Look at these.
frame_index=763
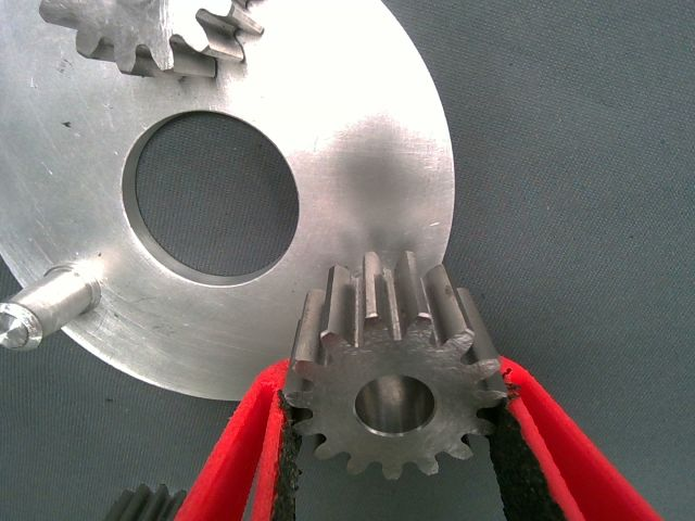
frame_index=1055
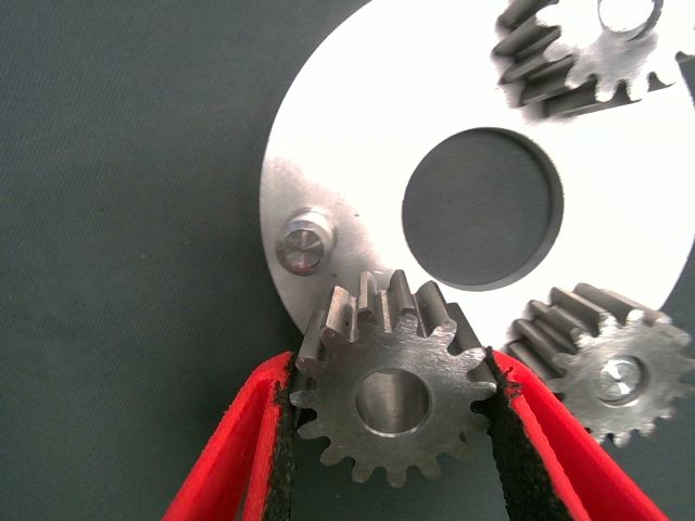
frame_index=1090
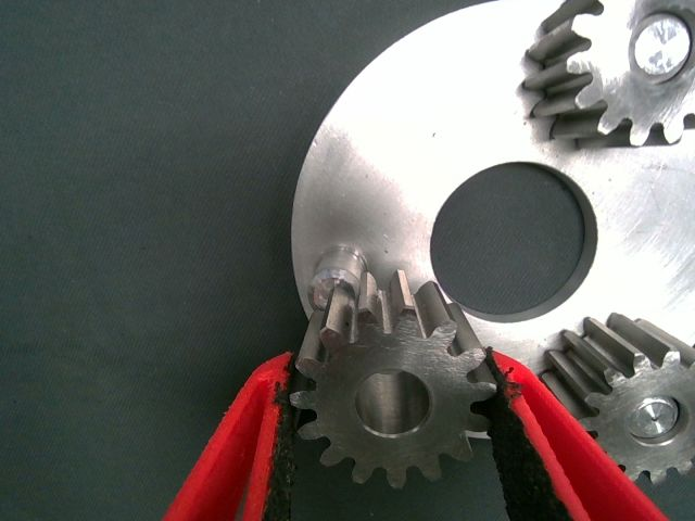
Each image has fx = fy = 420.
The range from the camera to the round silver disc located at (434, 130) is 12.0 cm.
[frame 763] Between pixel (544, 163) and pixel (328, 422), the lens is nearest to pixel (328, 422).
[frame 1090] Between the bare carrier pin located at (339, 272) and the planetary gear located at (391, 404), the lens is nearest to the planetary gear.
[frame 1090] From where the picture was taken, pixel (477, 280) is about 13.6 cm away.
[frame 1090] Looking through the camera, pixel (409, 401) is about 8.7 cm away.
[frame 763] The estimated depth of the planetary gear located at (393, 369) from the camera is 7.5 cm.
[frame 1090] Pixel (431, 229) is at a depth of 12.7 cm.
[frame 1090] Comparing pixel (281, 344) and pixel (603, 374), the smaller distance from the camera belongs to pixel (603, 374).
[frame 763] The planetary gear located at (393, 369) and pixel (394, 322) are 0.8 cm apart.
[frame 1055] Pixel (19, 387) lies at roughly 14.7 cm from the camera.
